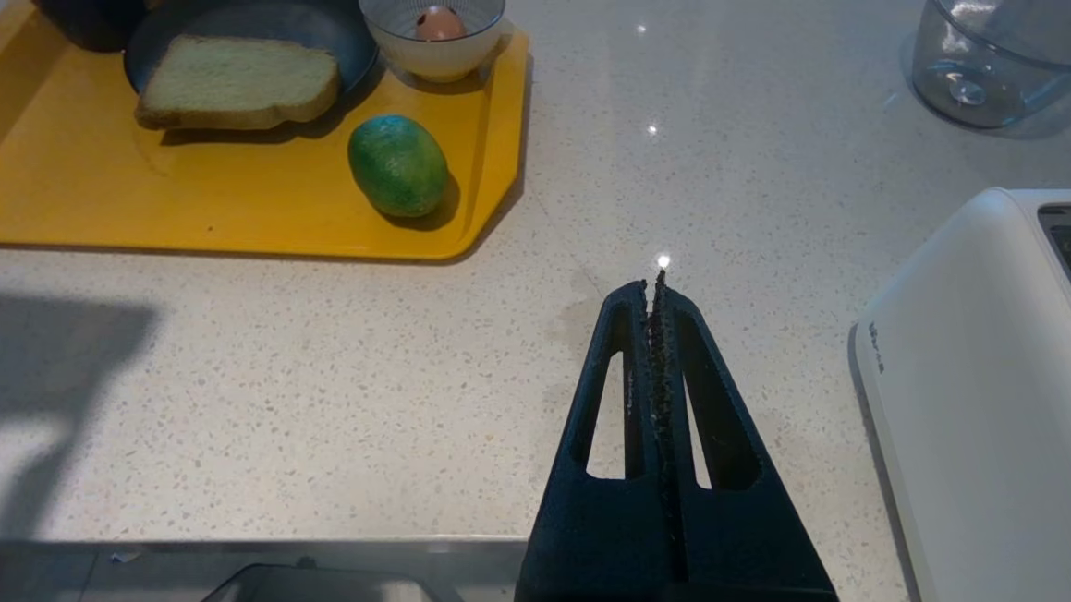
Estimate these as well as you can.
Suppose the lens faces south horizontally: is the white toaster more to the east or west of the image centre?
west
Which way does the white toaster travel if it's shoved outward, away from the photo's middle, left or right?
right
Scanning the photo bottom row first and moving up, which gets encountered earlier, the white toaster or the lime?
the white toaster
Suppose you list the objects from nearest to farthest relative to the camera. Is the white toaster listed later than the lime?
no
To stretch a string straight from the camera to one object, which needs the shorter string, the white toaster or the lime?
the white toaster
